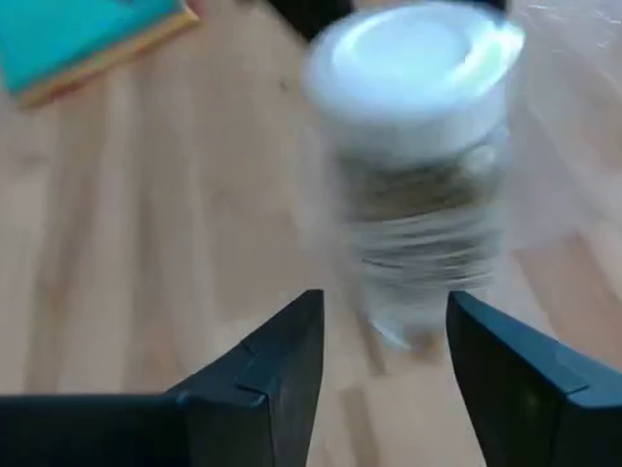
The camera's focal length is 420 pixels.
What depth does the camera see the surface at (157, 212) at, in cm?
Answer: 22.6 centimetres
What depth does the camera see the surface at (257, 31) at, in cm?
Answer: 28.5 centimetres
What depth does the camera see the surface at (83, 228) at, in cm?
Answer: 23.2 centimetres
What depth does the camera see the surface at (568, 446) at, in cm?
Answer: 5.4 centimetres
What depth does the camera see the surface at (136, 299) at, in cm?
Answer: 20.3 centimetres
